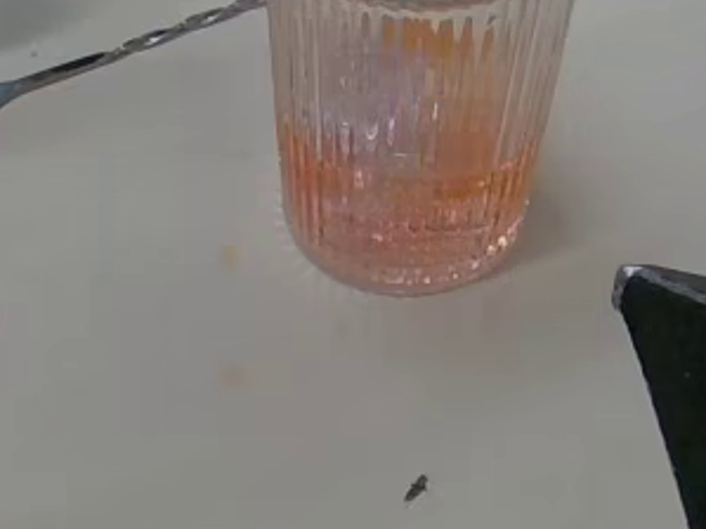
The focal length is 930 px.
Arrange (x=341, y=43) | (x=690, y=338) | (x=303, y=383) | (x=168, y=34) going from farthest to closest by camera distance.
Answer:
(x=168, y=34), (x=303, y=383), (x=341, y=43), (x=690, y=338)

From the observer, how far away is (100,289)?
0.821 ft

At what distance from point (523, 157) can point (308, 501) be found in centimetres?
9.4

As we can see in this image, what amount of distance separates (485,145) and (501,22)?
0.111 ft

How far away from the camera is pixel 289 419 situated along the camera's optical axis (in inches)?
9.00

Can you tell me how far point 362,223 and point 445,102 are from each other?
0.04 meters

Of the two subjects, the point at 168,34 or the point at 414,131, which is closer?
the point at 414,131

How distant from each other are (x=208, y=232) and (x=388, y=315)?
0.06 metres

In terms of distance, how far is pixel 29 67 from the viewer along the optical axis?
0.30 metres

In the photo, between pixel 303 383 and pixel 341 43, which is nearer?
pixel 341 43

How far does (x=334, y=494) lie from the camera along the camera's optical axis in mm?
217

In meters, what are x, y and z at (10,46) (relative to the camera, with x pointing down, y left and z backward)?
(-0.077, 0.120, -0.311)

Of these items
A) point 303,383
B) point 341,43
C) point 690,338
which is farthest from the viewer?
point 303,383

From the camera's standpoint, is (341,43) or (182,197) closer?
(341,43)

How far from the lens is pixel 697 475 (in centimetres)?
9.7

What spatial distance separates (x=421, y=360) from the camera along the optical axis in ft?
0.79

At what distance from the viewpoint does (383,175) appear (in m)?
0.21

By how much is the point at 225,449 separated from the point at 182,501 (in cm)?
1.6

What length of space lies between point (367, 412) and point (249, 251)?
0.06 m

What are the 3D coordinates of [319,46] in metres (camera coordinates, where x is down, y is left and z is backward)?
(-0.046, 0.007, -0.196)

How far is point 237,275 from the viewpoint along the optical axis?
0.26 metres

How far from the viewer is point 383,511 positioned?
21.5 centimetres

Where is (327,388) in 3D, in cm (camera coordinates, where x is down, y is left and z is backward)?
(3.1, 0.7, -23.4)
